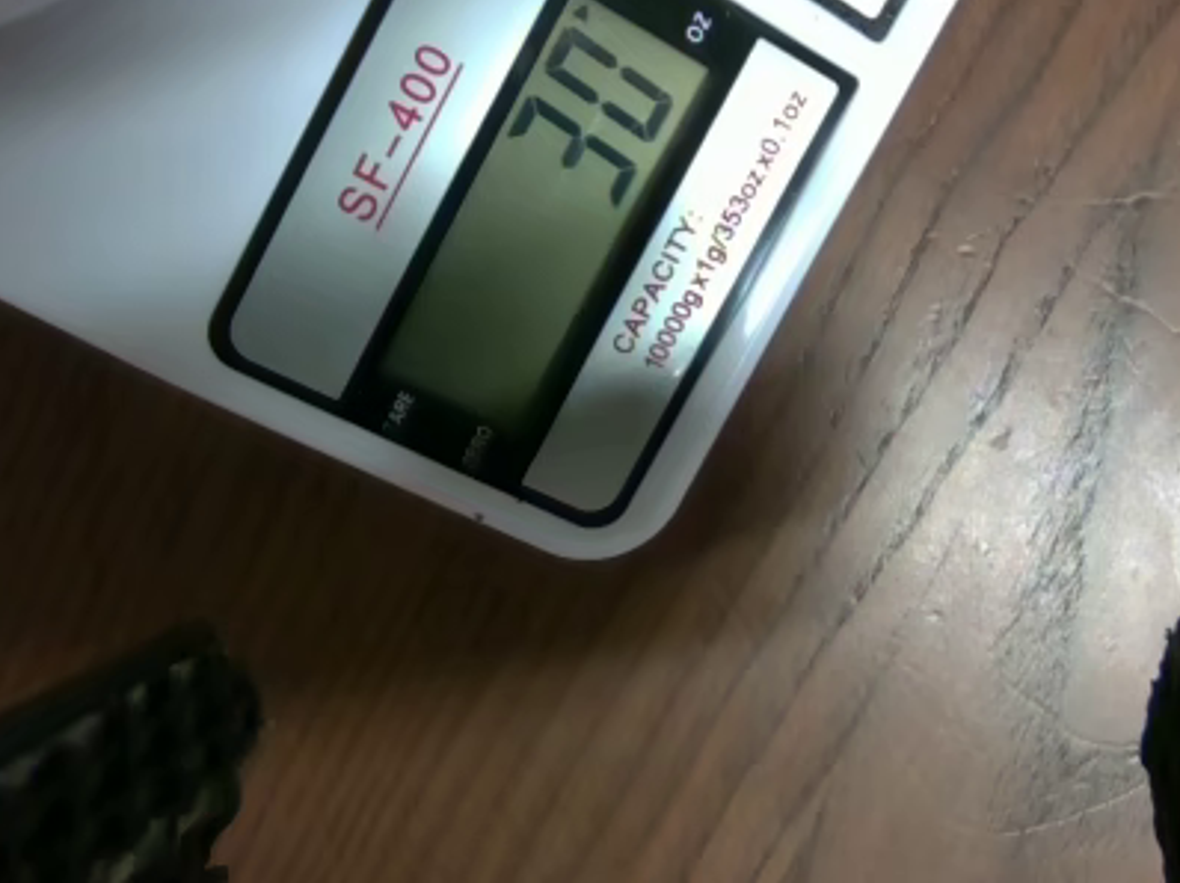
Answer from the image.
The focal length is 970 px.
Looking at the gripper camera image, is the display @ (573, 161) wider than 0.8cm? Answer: yes
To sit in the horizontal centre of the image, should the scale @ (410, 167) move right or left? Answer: right
